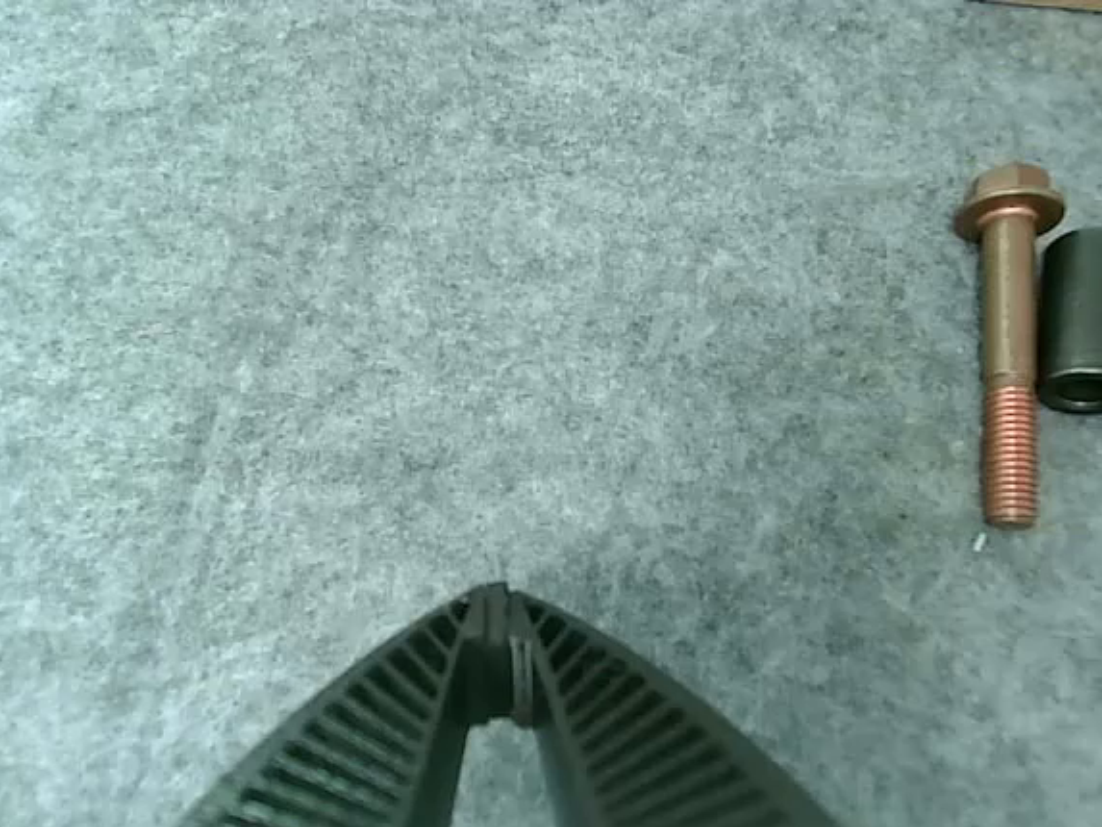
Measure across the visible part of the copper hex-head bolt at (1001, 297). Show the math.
Physical size ~ 7.2 cm
Edges: (983, 509), (1014, 164)
Size in pixels = sqrt((1014 - 983)**2 + (509 - 164)**2) = 346 px
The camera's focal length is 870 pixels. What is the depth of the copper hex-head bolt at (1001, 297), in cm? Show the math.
Distance = focal length * physical size / size in pixels = 870 * 7.2 / 346 = 18.1 cm
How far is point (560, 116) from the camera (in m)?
0.198
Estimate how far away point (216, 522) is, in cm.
16.4
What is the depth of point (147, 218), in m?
0.184
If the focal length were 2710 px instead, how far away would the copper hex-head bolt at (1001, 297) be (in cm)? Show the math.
Distance = focal length * physical size / size in pixels = 2710 * 7.2 / 346 = 56.4 cm
